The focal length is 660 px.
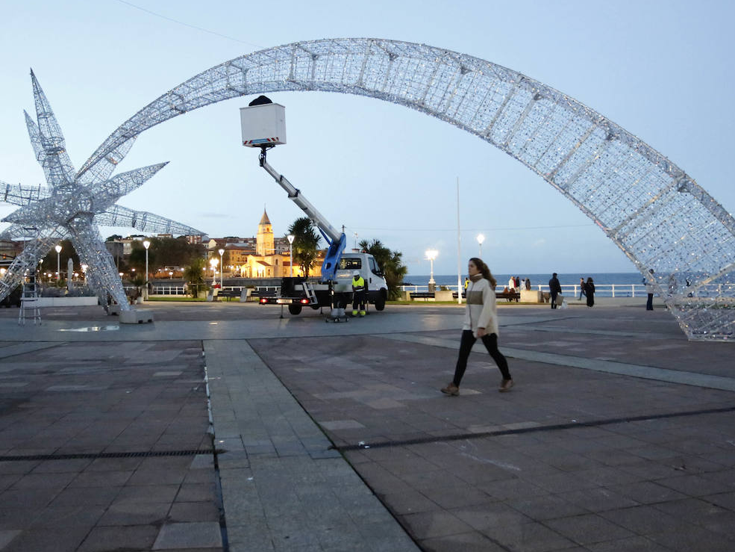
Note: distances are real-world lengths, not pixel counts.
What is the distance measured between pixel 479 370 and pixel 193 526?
742 centimetres

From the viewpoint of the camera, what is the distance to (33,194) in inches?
943

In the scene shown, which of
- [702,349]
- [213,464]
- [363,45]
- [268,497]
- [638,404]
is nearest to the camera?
[268,497]

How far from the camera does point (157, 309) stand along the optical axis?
122ft

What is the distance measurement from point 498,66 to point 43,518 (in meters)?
16.7

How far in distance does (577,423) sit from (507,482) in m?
2.20

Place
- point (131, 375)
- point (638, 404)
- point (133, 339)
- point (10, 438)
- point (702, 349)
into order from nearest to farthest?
point (10, 438) → point (638, 404) → point (131, 375) → point (702, 349) → point (133, 339)

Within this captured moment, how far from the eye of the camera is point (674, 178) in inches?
586

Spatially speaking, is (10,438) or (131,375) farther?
(131,375)

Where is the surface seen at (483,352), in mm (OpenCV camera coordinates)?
(2366, 1554, 13499)

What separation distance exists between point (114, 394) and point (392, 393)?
12.0ft

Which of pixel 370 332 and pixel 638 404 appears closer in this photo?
pixel 638 404

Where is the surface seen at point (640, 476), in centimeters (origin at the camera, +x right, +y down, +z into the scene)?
(201, 147, 493)

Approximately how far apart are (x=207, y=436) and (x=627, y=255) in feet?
40.5

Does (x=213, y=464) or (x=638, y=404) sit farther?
(x=638, y=404)

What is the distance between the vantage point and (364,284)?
84.8 feet

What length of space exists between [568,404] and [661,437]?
1.67 metres

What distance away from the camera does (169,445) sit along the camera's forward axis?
603cm

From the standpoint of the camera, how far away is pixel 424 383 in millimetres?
9421

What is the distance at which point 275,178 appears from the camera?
25.5 meters

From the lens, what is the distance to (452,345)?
14.6 metres

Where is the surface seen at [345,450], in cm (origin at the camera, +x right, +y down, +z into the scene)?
(-19, 150, 578)

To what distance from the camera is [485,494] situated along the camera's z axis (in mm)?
4568
